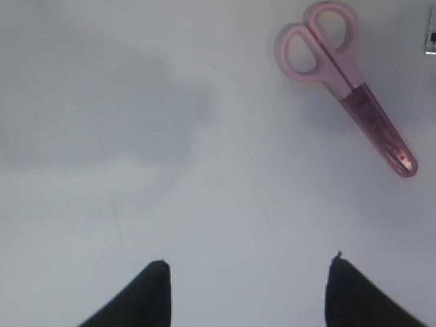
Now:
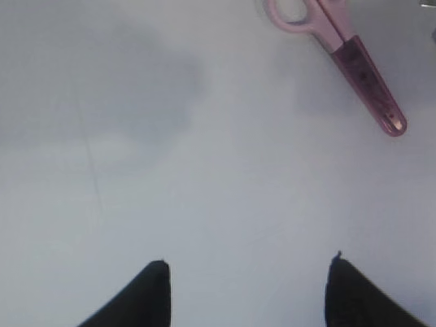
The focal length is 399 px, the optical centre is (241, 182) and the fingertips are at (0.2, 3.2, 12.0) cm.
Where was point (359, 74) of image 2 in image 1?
[368, 119]
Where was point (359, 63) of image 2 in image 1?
[368, 108]
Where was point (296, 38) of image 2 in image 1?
[306, 86]
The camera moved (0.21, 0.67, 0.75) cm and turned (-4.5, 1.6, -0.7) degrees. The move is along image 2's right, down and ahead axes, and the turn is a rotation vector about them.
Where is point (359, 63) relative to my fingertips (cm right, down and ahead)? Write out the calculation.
Match in image 1: (368, 108)
Lens distortion: small
Corrected for the turn = (368, 108) rotated by (4.5, -1.6, 0.7) degrees = (359, 77)
Shift in y = 77 - 63 = 14 px
Pixels from centre = 77 - 182 = -105 px
Depth = (focal length * move down - pixels from centre * move ahead) / shift = (399 * 0.67 - (-105) * 0.75) / 14 = (267.33 - (-78.75)) / 14 = 346.08 / 14 = 24.7 cm
Right of the camera = (x - centre x) * depth / focal length = (359 - 241) * 24.7 / 399 = 7.3 cm
Down from the camera = (y - centre y) * depth / focal length = (63 - 182) * 24.7 / 399 = -7.4 cm
Offset = (right, down, depth) - fingertips = (7.3, -7.4, 24.7) - (0.2, 3.2, 12.0) = (7.1, -10.6, 12.7) cm
Between the fingers? no
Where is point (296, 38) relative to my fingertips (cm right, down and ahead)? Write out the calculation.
Match in image 1: (306, 86)
Lens distortion: small
Corrected for the turn = (306, 86) rotated by (4.5, -1.6, 0.7) degrees = (297, 53)
Shift in y = 53 - 38 = 15 px
Pixels from centre = 53 - 182 = -129 px
Depth = (focal length * move down - pixels from centre * move ahead) / shift = (399 * 0.67 - (-129) * 0.75) / 15 = (267.33 - (-96.75)) / 15 = 364.08 / 15 = 24.3 cm
Right of the camera = (x - centre x) * depth / focal length = (296 - 241) * 24.3 / 399 = 3.3 cm
Down from the camera = (y - centre y) * depth / focal length = (38 - 182) * 24.3 / 399 = -8.8 cm
Offset = (right, down, depth) - fingertips = (3.3, -8.8, 24.3) - (0.2, 3.2, 12.0) = (3.1, -12.0, 12.3) cm
Between the fingers? no
